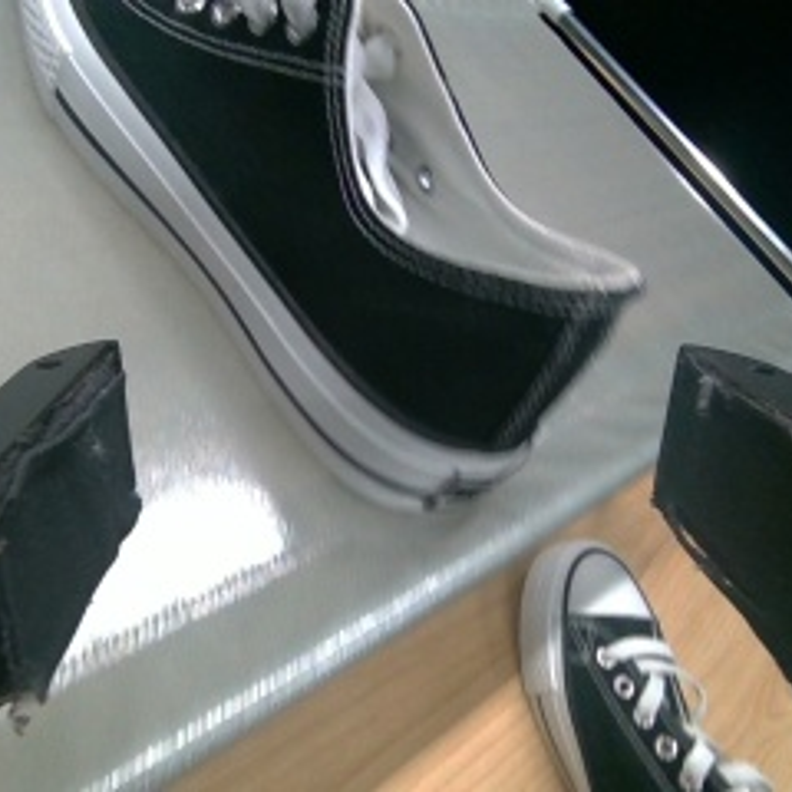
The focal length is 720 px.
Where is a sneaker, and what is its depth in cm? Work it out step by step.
Location: (602, 674)
Opposite edges: (548, 740), (673, 659)
Apparent size = √((673 − 548)² + (740 − 659)²) = 149 px
Physical size ≈ 7.9 cm
Depth = focal length × physical size ÷ apparent size = 720 × 7.9 ÷ 149 = 38.2 cm
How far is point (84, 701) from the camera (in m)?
0.307
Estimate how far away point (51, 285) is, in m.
0.411
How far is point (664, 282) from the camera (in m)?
0.676
